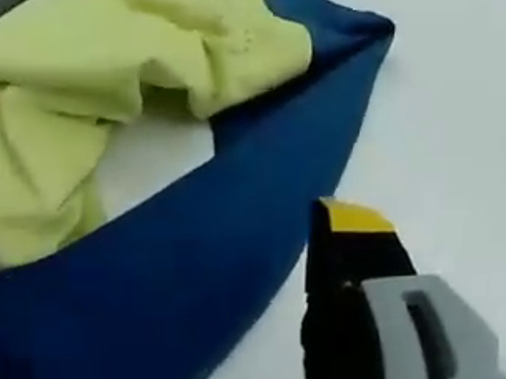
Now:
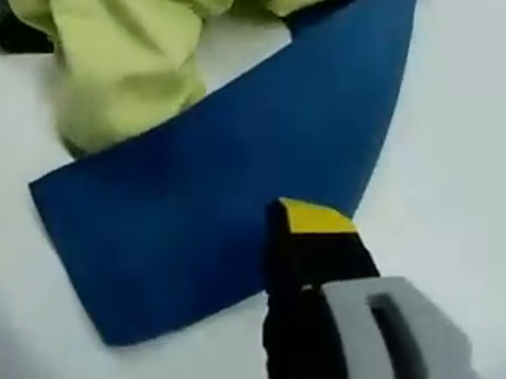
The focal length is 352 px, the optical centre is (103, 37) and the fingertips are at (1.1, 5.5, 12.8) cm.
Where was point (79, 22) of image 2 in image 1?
out of view
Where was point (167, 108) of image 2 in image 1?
[47, 243]
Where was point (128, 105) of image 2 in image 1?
[11, 238]
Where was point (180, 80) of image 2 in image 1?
[60, 218]
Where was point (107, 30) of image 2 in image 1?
out of view
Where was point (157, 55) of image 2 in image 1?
[33, 196]
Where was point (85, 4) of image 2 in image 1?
out of view
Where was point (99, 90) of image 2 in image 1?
out of view
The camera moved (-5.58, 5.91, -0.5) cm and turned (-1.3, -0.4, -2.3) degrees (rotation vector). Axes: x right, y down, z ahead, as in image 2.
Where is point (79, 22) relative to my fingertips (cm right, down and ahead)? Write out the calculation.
In image 1: out of view, so can't triangulate
Estimated depth ≈ 17.2 cm
Right of the camera = (x - centre x) × depth / focal length = (79 - 103) × 17.2 / 352 = -1.2 cm
Down from the camera = (y - centre y) × depth / focal length = (22 - 37) × 17.2 / 352 = -0.7 cm
Offset = (right, down, depth) - fingertips = (-1.2, -0.7, 17.2) - (1.1, 5.5, 12.8) = (-2.3, -6.2, 4.4) cm
Between the fingers? no
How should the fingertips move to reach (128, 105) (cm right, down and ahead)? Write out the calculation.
In image 1: (11, 238)
Lens distortion: too large to triangulate
Estimated depth ≈ 14.7 cm
Right of the camera = (x - centre x) × depth / focal length = (128 - 103) × 14.7 / 352 = 1.0 cm
Down from the camera = (y - centre y) × depth / focal length = (105 - 37) × 14.7 / 352 = 2.8 cm
Offset = (right, down, depth) - fingertips = (1.0, 2.8, 14.7) - (1.1, 5.5, 12.8) = (-0.1, -2.7, 1.9) cm
Between the fingers? no
